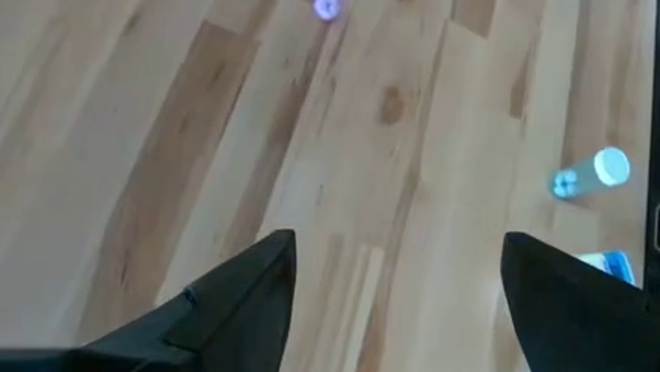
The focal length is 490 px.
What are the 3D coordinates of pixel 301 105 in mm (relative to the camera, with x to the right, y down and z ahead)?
(-20, -59, 358)

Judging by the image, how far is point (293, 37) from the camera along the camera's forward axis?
36.9 cm

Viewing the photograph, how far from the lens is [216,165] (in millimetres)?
332

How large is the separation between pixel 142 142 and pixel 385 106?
0.175 m

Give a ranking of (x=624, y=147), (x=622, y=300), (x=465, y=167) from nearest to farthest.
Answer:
(x=622, y=300)
(x=465, y=167)
(x=624, y=147)

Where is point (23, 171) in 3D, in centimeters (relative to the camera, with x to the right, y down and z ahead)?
(-18.3, -0.9, 30.4)

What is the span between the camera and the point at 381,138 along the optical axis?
36.7cm

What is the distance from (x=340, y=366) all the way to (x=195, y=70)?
22.3 centimetres

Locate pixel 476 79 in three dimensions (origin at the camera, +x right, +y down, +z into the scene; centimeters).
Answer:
(12.4, -9.0, 40.2)

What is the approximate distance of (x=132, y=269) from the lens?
305 millimetres

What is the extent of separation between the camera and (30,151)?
307 millimetres

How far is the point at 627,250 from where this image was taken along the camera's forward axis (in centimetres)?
39.8

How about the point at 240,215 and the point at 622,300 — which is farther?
the point at 240,215

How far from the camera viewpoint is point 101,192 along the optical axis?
1.021ft

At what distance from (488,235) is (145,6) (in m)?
0.300

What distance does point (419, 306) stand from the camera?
34.3 centimetres

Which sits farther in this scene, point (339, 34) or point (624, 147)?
point (624, 147)

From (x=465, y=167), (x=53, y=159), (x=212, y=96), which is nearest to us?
(x=53, y=159)

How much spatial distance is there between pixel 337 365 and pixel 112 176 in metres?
0.186

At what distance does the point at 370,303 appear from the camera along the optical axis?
33.6 cm

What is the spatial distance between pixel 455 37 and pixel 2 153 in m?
0.337

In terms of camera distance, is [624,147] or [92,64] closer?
[92,64]

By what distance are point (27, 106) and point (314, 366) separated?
24.2 centimetres
